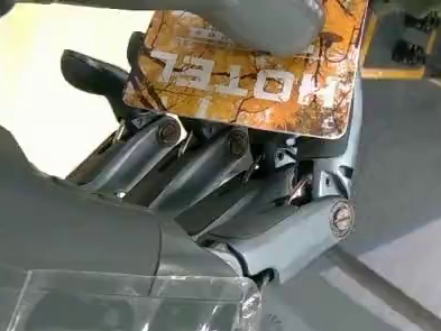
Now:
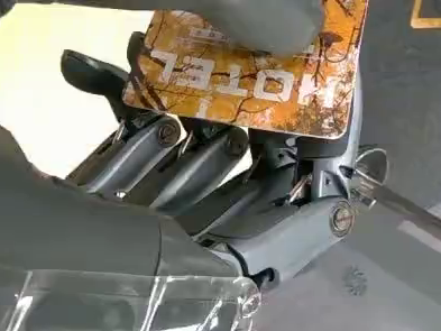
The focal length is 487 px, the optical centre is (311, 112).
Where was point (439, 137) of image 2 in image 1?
[377, 184]
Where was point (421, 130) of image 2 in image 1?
[359, 176]
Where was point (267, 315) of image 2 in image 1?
out of view
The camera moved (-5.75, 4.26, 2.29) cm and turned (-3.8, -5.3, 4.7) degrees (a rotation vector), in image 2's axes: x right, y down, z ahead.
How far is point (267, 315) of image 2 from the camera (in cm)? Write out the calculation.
Same point in image 1: out of view, so can't triangulate
Depth by eye ~ 213.7 cm
